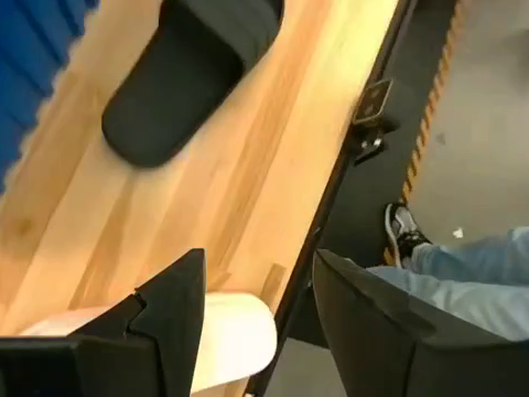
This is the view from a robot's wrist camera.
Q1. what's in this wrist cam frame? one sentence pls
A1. A black gripper is over a light striped wood surface with a black slipper-like item and a pale rounded object on it, and a person's jeans and sneaker show at the right.

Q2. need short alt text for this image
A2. Open robot gripper above a wooden workbench

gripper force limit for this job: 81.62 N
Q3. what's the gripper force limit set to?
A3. The gripper force limit is 81.62 N.

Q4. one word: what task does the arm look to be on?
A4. Grasping

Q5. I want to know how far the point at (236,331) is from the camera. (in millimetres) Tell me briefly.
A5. It's roughly 327 millimeters from the lens.

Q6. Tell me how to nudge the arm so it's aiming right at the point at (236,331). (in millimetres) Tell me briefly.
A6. 3 millimeters left and 168 millimeters down should do it.

